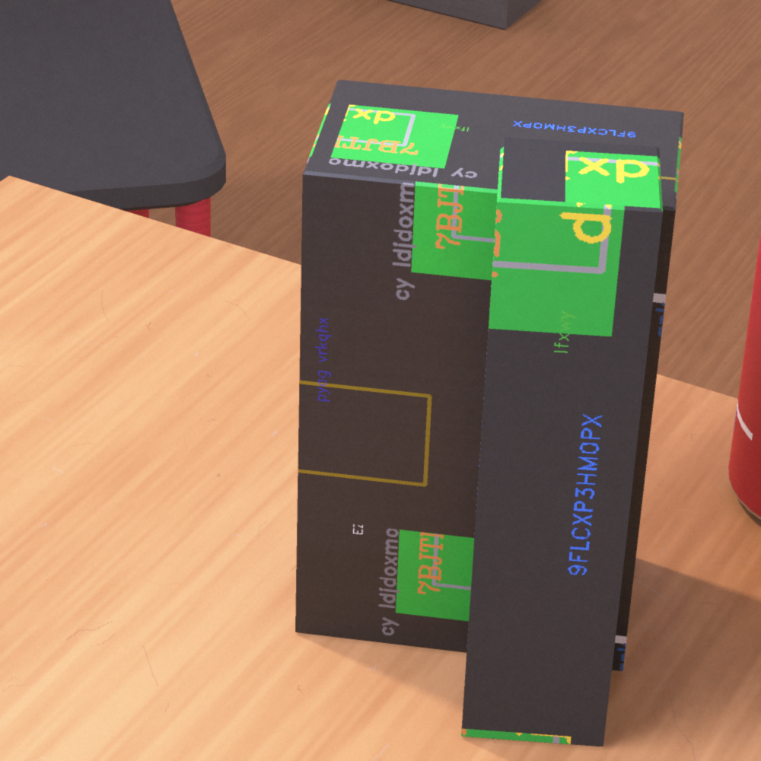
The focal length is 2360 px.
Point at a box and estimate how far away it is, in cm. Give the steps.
Pixel: (558, 434)
Opposite edges: (481, 436), (636, 447)
Span in the image = √((636 - 481)² + (447 - 436)²) = 155 px
Actual span ≈ 4.3 cm
Distance = focal length × actual span / span in the image = 2360 × 4.3 / 155 = 65.5 cm
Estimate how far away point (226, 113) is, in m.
2.921
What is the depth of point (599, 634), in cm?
68.4
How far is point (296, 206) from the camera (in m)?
2.727
